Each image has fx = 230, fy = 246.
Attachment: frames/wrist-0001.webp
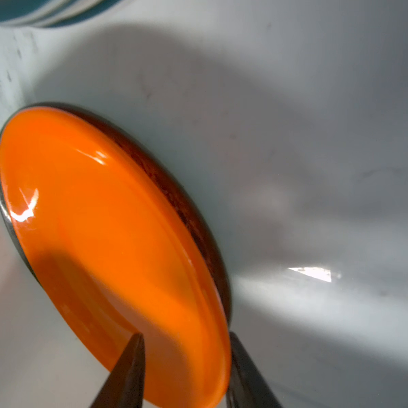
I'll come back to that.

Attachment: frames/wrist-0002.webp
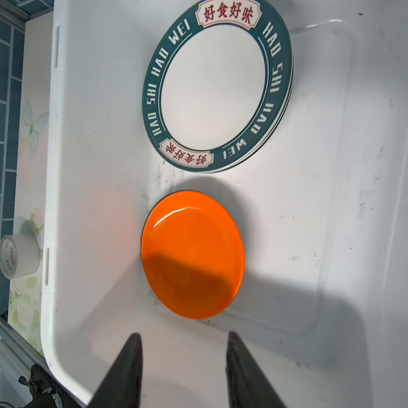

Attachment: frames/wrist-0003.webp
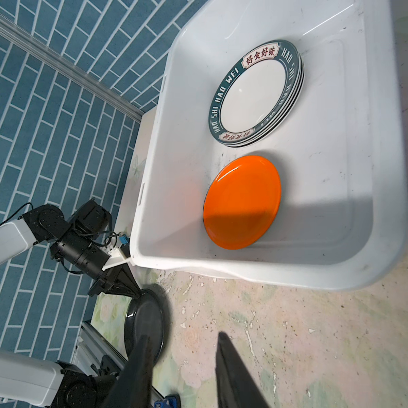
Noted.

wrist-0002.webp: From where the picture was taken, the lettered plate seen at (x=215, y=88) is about 272 mm away.
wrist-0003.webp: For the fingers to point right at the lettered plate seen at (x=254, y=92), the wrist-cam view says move up.
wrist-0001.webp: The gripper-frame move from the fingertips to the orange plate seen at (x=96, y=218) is 41 mm to the left, 32 mm up and 43 mm forward.
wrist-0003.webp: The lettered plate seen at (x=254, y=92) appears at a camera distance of 423 mm.
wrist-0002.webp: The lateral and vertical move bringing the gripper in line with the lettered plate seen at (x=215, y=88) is 46 mm to the right and 88 mm up.
